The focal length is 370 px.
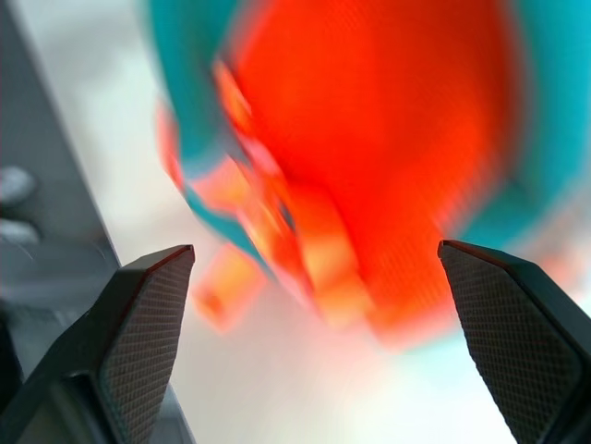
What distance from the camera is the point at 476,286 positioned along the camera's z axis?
8.6cm

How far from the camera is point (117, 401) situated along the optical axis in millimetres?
62

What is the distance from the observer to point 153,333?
76mm

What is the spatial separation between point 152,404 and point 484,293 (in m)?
0.08

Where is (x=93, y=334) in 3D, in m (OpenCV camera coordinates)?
(-0.033, 0.019, 0.061)

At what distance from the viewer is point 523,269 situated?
0.243ft

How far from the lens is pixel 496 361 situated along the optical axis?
0.08 metres

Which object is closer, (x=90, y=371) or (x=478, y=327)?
(x=90, y=371)

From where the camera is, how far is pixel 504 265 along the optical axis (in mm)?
76

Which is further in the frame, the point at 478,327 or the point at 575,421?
the point at 478,327

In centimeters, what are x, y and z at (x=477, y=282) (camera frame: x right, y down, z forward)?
(4.4, 1.4, 8.6)

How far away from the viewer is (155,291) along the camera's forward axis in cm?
7.6

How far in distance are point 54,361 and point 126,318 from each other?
0.040 feet

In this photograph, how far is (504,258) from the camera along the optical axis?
3.14 inches

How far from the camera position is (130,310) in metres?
0.07

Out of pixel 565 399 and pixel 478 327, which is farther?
pixel 478 327

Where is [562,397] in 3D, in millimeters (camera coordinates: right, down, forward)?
(45, 29, 60)
